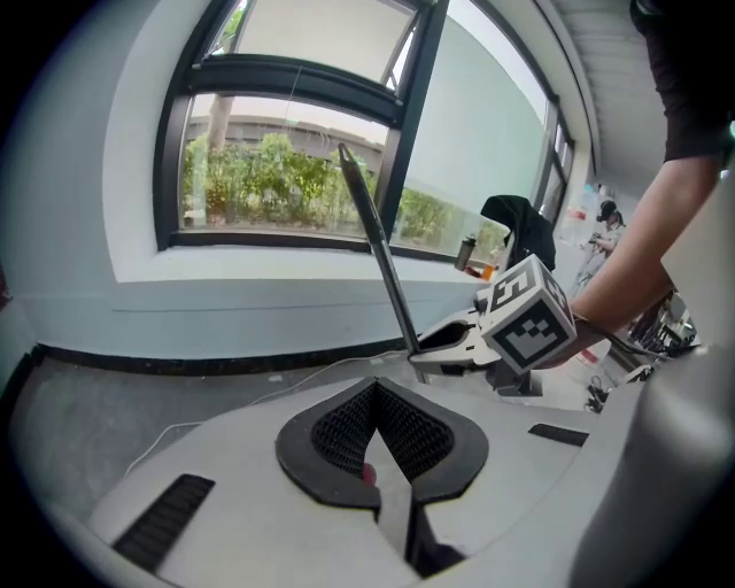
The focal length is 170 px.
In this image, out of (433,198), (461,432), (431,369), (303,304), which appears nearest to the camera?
(461,432)

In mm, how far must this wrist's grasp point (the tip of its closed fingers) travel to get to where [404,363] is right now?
711

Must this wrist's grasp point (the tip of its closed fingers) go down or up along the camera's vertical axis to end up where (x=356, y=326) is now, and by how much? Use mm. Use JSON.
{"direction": "down", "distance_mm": 70}

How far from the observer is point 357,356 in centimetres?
70.7

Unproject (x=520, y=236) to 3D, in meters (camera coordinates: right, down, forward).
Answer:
(0.654, -0.251, 0.605)

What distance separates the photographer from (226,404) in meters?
0.402

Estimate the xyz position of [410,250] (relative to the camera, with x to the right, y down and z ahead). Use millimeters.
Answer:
(213, -229, 918)

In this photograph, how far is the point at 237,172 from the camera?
1.635ft

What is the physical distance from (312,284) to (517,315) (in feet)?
1.503

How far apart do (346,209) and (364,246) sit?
192mm

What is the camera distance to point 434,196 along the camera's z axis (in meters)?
0.874

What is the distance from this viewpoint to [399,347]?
31.42 inches

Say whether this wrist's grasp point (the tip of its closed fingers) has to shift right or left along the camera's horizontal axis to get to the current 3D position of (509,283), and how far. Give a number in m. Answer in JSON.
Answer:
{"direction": "right", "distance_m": 0.127}

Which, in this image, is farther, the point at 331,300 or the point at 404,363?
the point at 404,363

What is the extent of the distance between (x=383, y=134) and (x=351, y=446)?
98.0 cm

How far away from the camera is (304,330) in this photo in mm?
538

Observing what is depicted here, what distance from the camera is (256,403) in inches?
17.47

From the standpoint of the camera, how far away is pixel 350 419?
0.256ft

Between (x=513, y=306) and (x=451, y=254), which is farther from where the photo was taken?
(x=451, y=254)

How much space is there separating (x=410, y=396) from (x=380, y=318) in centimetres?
57.7

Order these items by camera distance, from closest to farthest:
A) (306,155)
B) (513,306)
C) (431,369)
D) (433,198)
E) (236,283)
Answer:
(513,306) < (431,369) < (236,283) < (306,155) < (433,198)

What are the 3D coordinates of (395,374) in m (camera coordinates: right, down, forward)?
(0.102, 0.345, 0.689)

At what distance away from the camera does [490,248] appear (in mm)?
1301

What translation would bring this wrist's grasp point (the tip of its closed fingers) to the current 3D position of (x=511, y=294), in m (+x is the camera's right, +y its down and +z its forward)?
(0.115, -0.052, 0.019)

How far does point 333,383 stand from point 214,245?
69.6cm

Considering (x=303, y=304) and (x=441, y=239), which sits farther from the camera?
(x=441, y=239)

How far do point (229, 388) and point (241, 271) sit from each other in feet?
1.337
